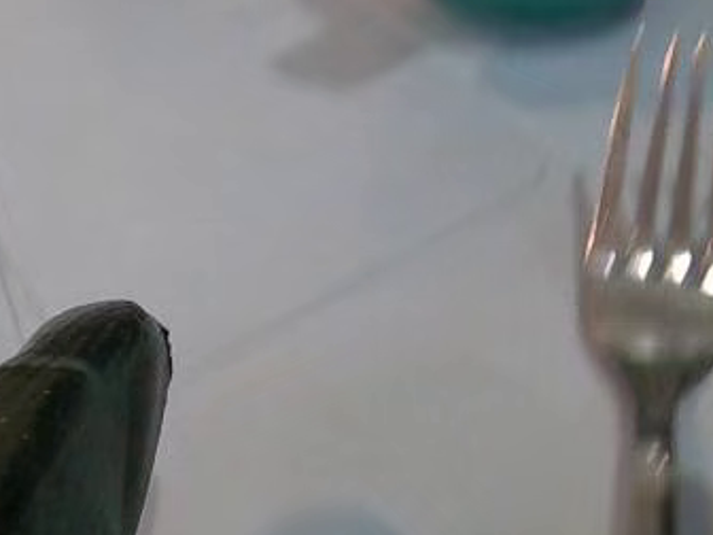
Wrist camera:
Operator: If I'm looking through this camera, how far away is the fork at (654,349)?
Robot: Estimated at 14 cm.
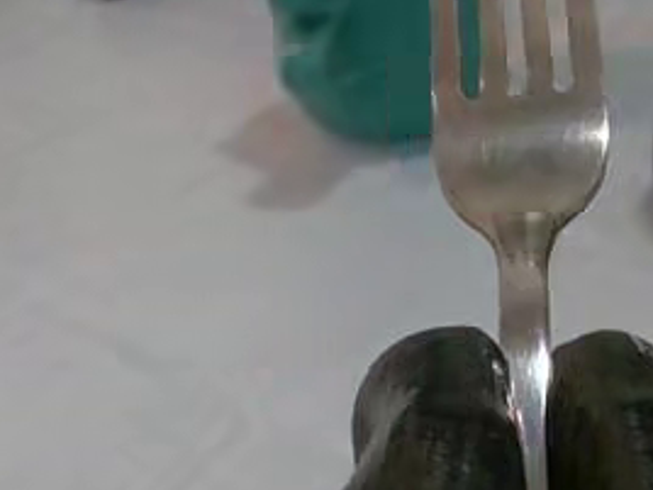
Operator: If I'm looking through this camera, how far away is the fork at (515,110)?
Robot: Estimated at 12 cm.
